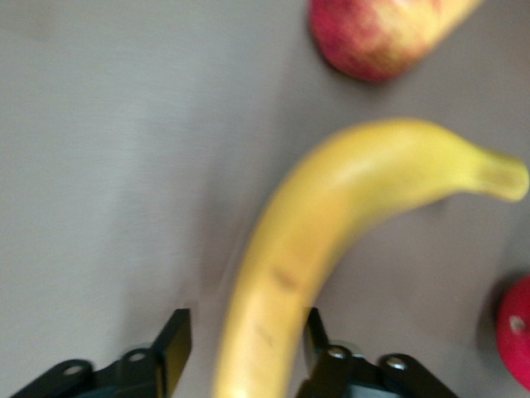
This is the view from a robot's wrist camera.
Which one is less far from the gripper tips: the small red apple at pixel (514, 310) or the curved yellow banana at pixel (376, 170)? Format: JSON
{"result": "curved yellow banana"}

